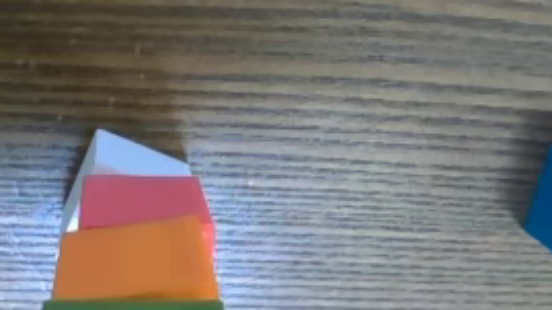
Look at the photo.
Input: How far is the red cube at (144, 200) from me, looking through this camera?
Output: 13.1 centimetres from the camera.
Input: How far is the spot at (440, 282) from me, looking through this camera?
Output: 20.4 centimetres from the camera.
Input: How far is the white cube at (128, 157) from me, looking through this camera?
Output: 16.3 centimetres from the camera.
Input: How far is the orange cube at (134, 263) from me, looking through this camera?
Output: 10.6 centimetres from the camera.
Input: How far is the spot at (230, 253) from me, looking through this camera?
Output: 18.7 centimetres from the camera.
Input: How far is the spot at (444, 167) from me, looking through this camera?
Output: 19.2 centimetres from the camera.
